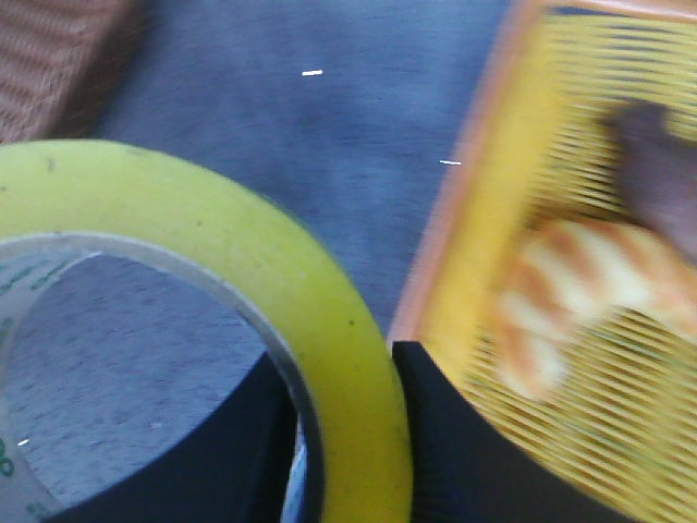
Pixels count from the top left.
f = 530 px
**From where the camera stands, is the surface at (422, 417) or the surface at (256, 352) closer?**
Looks like the surface at (422, 417).

**From where the camera stands, is the surface at (220, 240) or the surface at (693, 275) closer?**
Looks like the surface at (220, 240).

**distance camera the surface at (64, 56)
I need it in centimeters.**
Approximately 35.3 centimetres.

**So how far away from us is the surface at (26, 89) in this picture in centimeters?**
Its depth is about 34.9 centimetres.

**Given 80 centimetres, is the surface at (153, 295) nearer the camera than that? Reply YES or NO.**
YES

**What's the distance between the surface at (153, 295) and the surface at (693, 275) in centimeters?**
About 29.3 centimetres apart.

